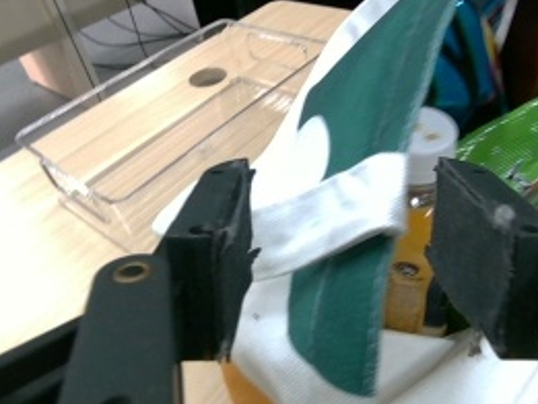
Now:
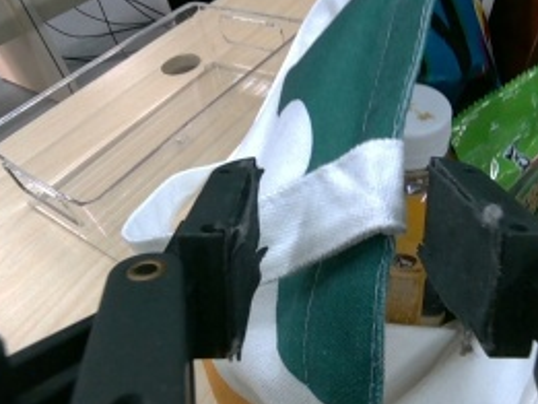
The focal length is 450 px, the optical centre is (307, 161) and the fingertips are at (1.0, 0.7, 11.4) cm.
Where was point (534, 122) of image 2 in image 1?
[536, 148]
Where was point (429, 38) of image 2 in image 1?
[440, 66]
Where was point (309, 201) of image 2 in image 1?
[323, 204]
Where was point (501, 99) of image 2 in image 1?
[506, 125]
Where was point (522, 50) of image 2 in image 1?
[529, 81]
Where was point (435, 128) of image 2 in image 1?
[440, 148]
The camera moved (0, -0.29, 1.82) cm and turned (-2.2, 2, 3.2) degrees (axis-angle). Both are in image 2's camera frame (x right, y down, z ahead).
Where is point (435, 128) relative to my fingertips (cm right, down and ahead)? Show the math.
Match in image 1: (440, 148)
Lens distortion: small
With the camera's turn undone = (440, 148) rotated by (2.2, -2, -3.2) degrees = (422, 124)
Parallax in x = 422 - 435 = -13 px
Pixels from centre = 422 - 307 = 115 px
Depth = (focal length * move right - pixels from centre * move ahead) / parallax = (450 * 0 - 115 * 1.82) / (-13) = (0 - 209.3) / (-13) = -209.3 / (-13) = 16.1 cm
Right of the camera = (x - centre x) * depth / focal length = (435 - 307) * 16.1 / 450 = 4.6 cm
Down from the camera = (y - centre y) * depth / focal length = (128 - 161) * 16.1 / 450 = -1.2 cm
From the fingertips = (right, down, depth) - fingertips = (4.6, -1.2, 16.1) - (1.0, 0.7, 11.4) = (3.6, -1.9, 4.7) cm
Would closing now pinch that exact spot? no
